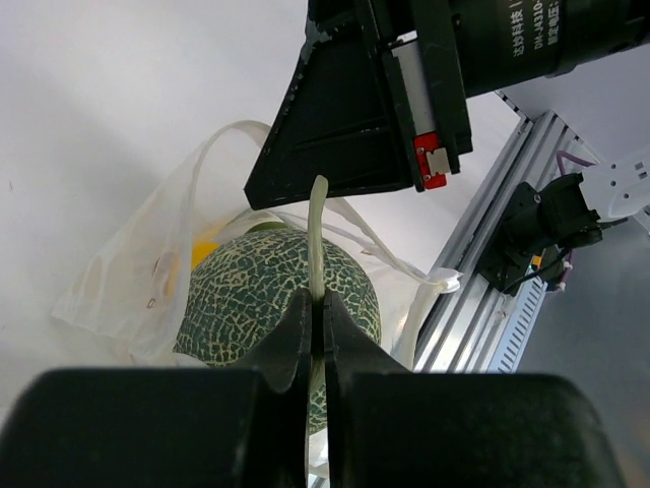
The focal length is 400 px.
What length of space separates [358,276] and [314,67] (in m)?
0.108

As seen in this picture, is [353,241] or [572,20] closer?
[572,20]

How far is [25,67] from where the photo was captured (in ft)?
1.318

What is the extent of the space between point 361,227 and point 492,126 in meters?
0.350

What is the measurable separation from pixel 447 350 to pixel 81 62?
53.4cm

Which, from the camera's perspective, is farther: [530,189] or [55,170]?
[530,189]

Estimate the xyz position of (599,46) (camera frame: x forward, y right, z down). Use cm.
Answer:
(12.6, 8.8, -6.5)

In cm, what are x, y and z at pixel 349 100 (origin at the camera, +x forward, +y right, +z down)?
(15.3, 0.9, -5.7)

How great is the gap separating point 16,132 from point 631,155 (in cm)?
62.7

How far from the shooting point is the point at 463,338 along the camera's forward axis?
0.507 meters

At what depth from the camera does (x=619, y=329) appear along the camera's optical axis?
2.047 ft

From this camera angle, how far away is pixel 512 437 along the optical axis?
30 mm

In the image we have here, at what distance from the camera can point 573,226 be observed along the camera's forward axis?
0.478 m

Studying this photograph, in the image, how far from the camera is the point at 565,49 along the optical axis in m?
0.127

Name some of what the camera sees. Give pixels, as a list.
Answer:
- pale zipper (317,239)

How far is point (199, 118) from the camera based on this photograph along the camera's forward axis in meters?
0.459

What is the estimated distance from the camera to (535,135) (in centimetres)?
71.0

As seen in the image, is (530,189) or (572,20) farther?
(530,189)
